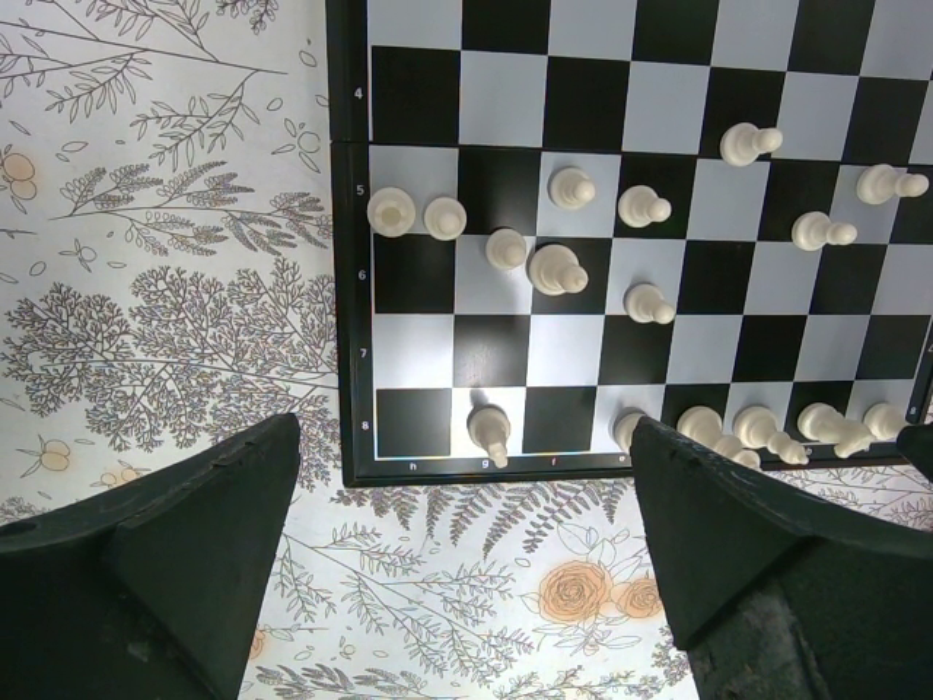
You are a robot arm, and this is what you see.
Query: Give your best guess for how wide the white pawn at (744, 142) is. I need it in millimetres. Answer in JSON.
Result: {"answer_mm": 14}
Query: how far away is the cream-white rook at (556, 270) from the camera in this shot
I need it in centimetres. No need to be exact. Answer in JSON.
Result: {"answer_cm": 21}
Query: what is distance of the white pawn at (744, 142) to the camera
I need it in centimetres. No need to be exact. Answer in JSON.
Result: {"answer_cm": 21}
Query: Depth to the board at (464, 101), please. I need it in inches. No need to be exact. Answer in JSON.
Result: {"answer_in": 8}
